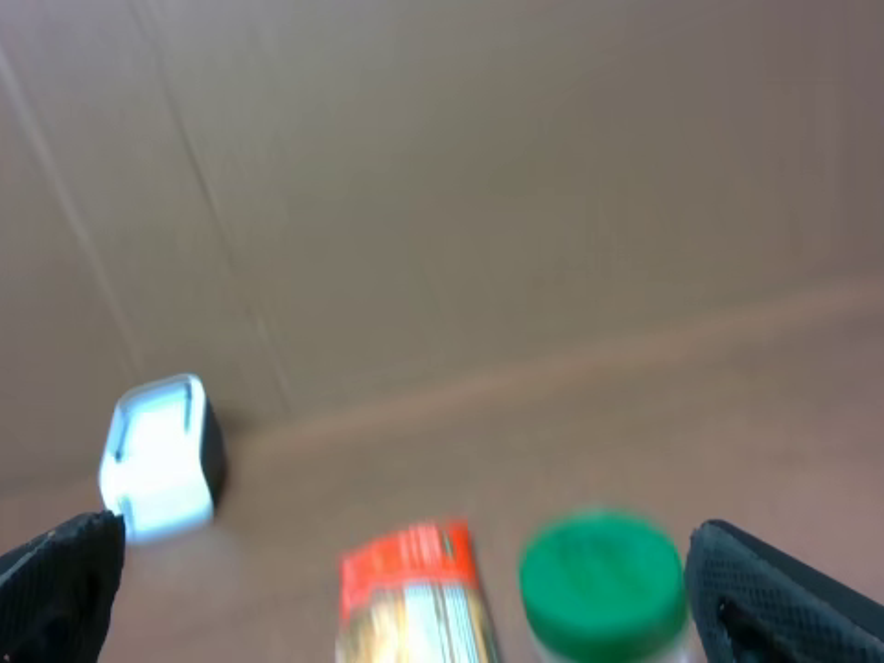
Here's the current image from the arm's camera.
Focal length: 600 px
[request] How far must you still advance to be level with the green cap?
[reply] Looks like 95 millimetres.
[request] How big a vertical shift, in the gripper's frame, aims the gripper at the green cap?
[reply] Jog 116 millimetres down.
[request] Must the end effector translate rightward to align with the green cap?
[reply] yes
